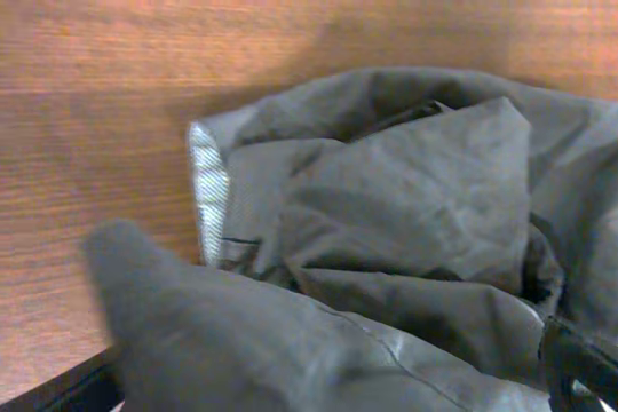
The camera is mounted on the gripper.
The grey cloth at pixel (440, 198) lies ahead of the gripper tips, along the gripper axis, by 13.0 cm.
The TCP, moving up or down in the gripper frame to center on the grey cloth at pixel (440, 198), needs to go 2.0 cm down.
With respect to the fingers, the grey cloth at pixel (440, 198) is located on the right.
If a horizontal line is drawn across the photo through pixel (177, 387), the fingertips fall above it.
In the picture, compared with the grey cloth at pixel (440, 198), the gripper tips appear lower.
